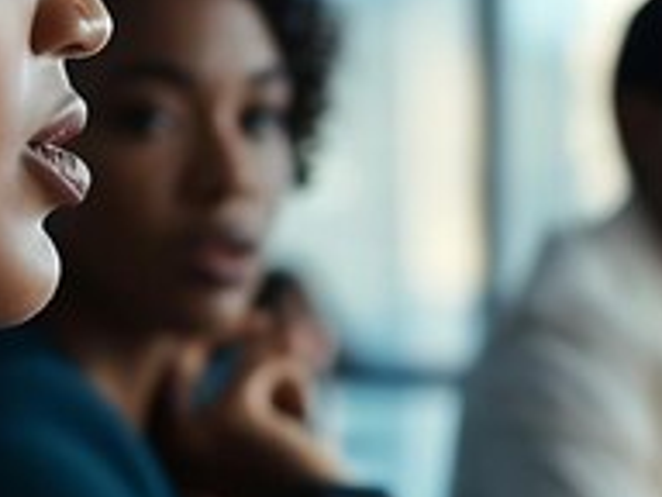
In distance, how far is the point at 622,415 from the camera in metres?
1.40

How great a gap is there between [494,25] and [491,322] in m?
3.51

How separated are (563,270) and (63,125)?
0.91 metres

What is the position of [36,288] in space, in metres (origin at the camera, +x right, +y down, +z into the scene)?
(-0.06, 0.01, 0.55)

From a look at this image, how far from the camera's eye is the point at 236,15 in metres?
1.10

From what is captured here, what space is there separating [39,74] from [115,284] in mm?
558

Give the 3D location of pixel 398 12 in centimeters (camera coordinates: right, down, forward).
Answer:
(14, -49, 541)

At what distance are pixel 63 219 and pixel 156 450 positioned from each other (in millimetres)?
121

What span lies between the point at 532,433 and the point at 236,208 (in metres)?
0.38

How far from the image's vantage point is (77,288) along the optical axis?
1100mm

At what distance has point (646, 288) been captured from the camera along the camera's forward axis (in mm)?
1420

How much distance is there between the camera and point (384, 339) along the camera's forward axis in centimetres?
529

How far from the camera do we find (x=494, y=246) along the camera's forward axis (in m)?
4.96

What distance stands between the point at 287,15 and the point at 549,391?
0.33 m

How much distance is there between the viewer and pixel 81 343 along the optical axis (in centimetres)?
110

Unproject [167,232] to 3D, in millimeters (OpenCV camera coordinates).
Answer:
(-68, -6, 1081)

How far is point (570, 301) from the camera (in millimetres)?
1434

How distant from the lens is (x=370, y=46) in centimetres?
557
